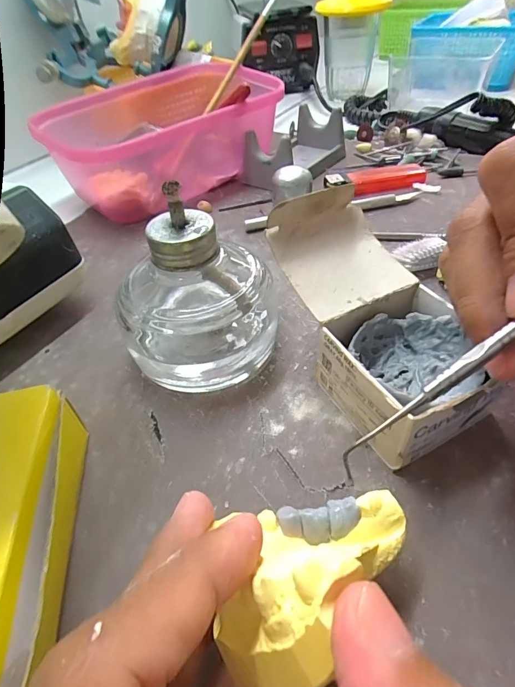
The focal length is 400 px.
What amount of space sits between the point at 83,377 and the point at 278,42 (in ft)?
1.713

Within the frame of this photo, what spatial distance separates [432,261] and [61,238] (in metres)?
0.208

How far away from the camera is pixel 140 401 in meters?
0.186

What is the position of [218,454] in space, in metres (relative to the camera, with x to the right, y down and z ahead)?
(-0.016, 0.046, 0.164)

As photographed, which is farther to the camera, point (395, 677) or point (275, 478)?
point (275, 478)

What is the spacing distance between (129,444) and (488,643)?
140mm

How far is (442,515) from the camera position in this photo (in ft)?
0.458

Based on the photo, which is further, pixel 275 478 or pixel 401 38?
pixel 401 38

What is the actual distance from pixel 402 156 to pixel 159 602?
1.252ft

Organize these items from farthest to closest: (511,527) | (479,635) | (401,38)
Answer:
(401,38) → (511,527) → (479,635)

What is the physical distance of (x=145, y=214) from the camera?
12.24 inches

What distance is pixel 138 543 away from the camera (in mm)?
141

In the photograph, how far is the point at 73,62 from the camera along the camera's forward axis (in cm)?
40.3

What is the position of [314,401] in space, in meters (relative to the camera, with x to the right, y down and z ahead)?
(0.026, 0.026, 0.179)

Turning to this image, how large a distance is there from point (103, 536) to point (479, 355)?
0.140m

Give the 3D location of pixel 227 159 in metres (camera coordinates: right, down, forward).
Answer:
(-0.027, -0.166, 0.358)

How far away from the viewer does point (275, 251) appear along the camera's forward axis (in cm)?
17.7

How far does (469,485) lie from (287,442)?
0.070 m

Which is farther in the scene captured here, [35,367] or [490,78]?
[490,78]

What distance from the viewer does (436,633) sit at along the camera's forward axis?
116 millimetres

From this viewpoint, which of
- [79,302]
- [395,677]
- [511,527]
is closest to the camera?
[395,677]

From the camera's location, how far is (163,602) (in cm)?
6.4

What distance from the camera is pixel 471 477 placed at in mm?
149
